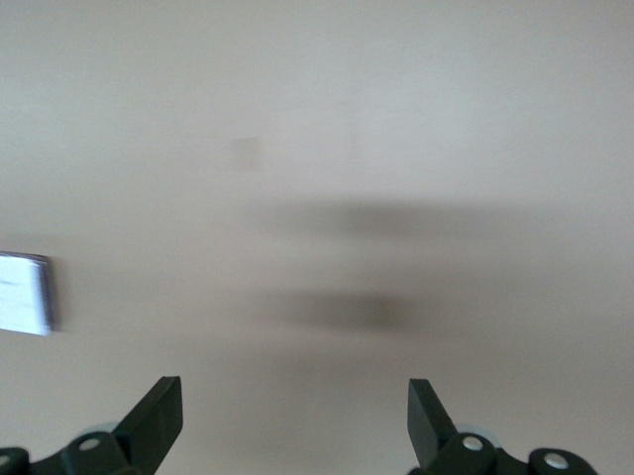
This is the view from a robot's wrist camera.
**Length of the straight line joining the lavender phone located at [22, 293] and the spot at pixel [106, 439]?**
It comes to 40.0 cm.

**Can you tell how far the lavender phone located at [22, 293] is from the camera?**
Close to 40.9 cm.

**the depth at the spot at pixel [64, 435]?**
Around 45.6 cm.

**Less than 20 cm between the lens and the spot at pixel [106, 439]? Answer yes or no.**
yes

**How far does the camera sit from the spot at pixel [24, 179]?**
Approximately 38.8 cm.

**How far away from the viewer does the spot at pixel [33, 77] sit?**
36.0 cm, roughly.

